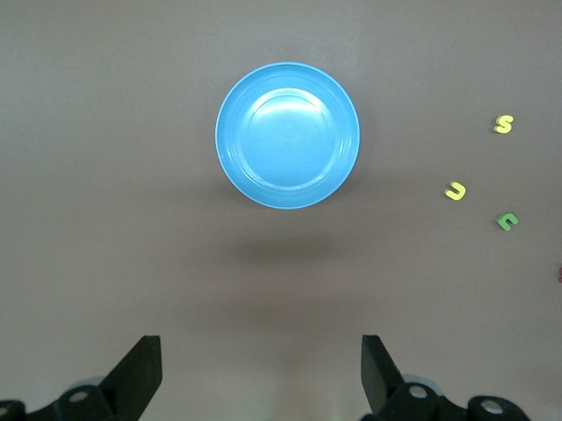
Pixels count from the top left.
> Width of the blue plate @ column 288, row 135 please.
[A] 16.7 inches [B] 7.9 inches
B
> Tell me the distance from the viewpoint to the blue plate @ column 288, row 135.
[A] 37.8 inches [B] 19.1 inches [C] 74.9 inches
B
